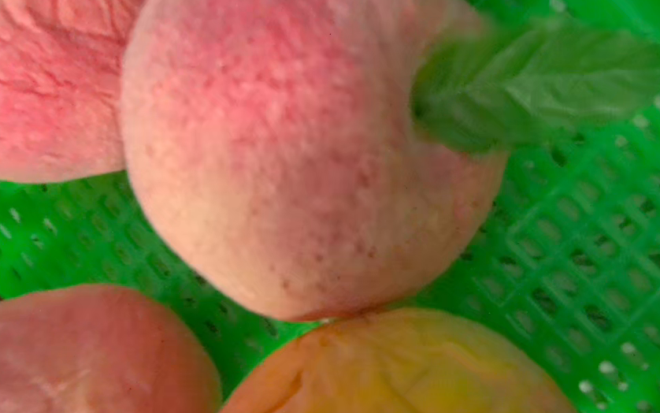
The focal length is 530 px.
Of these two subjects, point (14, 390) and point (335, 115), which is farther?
point (14, 390)

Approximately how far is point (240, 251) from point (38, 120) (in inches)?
2.28

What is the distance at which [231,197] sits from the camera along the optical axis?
0.077 metres

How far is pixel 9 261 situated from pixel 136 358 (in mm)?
88

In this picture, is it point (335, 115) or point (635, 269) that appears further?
point (635, 269)

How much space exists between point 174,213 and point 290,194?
0.019 metres

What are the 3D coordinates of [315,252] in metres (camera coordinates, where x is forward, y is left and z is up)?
(0.076, 0.002, -0.006)

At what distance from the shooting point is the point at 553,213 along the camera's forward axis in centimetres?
12.8

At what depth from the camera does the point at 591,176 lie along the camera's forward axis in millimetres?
125

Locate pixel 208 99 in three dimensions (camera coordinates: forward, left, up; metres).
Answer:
(0.076, 0.016, 0.013)

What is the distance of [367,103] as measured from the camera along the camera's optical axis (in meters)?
0.072

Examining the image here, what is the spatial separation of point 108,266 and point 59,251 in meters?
0.018

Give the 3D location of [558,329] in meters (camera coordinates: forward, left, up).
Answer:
(0.124, -0.058, -0.029)

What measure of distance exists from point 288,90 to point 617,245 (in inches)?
3.67

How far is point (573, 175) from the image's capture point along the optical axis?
0.127m

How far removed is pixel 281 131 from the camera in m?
0.074

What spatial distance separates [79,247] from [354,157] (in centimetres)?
12.8

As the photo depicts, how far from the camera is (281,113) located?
7.4 centimetres

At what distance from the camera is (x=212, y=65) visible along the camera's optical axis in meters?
0.076

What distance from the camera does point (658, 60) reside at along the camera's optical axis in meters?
0.061
